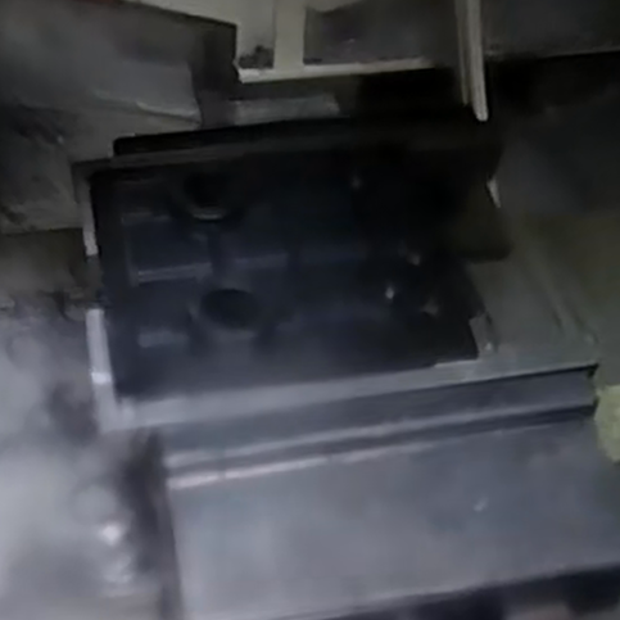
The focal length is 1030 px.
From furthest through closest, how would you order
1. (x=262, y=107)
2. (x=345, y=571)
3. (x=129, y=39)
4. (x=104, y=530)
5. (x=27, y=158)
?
(x=262, y=107) > (x=129, y=39) > (x=27, y=158) > (x=104, y=530) > (x=345, y=571)

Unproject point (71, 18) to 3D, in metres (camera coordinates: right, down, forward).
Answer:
(-0.365, -0.444, 1.595)

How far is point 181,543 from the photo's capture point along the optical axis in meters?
0.650

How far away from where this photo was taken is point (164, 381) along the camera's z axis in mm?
685

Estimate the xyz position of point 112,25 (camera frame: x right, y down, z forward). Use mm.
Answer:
(-310, -445, 1636)

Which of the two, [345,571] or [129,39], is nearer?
[345,571]

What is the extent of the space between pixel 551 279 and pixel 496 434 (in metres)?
0.463

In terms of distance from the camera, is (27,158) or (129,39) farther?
(129,39)

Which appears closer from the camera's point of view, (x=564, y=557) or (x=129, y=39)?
(x=564, y=557)

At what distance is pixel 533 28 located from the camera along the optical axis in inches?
76.50

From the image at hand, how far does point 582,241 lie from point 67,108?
852 millimetres

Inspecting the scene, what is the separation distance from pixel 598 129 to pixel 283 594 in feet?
4.991

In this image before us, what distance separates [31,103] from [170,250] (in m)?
0.941

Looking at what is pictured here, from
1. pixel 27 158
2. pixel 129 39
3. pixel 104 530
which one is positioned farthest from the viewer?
pixel 129 39

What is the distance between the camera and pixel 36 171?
4.787ft

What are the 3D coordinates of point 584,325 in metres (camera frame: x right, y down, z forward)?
(0.283, 0.017, 1.070)

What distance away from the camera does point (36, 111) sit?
155.7cm

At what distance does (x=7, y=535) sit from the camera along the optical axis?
80.5 cm

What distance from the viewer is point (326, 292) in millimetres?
723

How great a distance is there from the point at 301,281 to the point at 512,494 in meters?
0.205

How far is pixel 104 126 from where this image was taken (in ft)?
5.393

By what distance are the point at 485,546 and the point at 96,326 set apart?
0.989ft

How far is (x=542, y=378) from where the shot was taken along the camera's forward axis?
72.2 centimetres
